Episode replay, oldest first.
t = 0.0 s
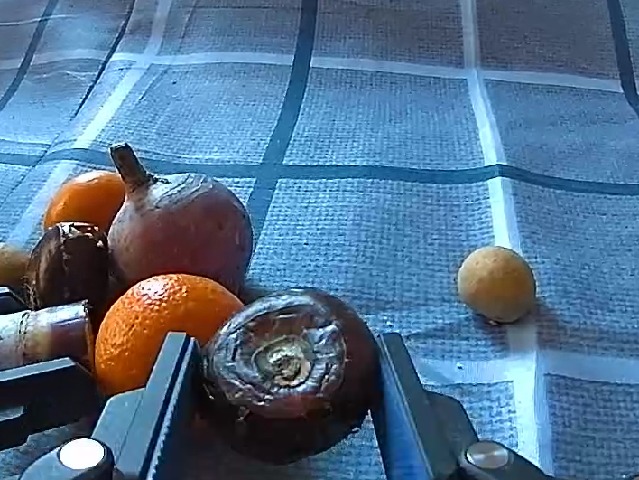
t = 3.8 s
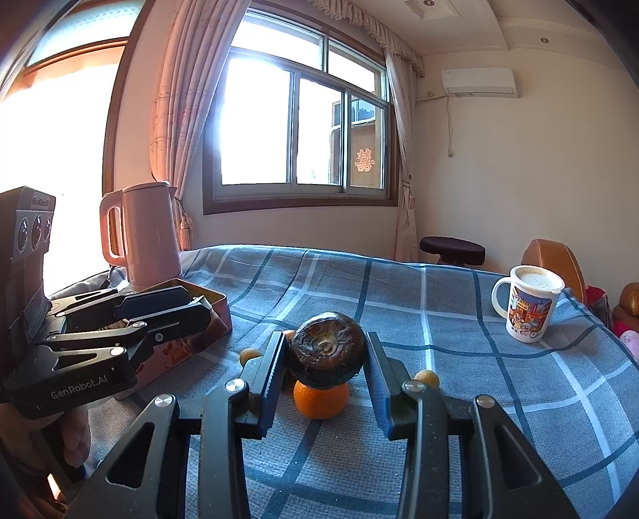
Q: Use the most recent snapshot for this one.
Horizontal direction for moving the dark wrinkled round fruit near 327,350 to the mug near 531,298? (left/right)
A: right
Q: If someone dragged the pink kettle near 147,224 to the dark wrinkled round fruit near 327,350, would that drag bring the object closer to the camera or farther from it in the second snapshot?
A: closer
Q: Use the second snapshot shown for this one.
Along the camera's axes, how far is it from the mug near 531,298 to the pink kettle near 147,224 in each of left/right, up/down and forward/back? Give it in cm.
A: left by 65.0, then up by 13.8, then forward by 15.9
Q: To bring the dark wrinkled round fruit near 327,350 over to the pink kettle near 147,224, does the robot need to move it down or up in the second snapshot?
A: up
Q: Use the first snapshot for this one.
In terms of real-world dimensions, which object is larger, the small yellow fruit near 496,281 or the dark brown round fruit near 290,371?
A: dark brown round fruit
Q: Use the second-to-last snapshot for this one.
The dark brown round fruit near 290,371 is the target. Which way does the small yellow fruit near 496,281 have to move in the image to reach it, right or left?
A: left
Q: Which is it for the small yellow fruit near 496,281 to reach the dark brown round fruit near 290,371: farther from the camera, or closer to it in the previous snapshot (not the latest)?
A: closer
